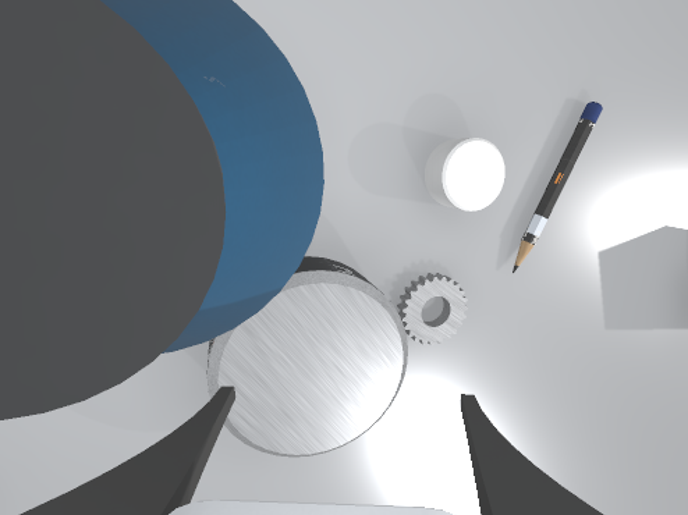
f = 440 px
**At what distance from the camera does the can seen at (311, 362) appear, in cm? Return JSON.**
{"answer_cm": 17.9}

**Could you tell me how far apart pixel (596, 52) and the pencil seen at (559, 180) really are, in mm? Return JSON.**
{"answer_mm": 69}

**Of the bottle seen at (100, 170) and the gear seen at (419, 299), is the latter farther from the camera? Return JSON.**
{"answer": true}

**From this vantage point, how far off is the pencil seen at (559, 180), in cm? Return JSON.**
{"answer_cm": 22.3}

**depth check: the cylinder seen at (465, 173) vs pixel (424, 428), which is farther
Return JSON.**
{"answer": "pixel (424, 428)"}

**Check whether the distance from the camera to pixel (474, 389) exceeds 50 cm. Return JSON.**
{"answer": false}

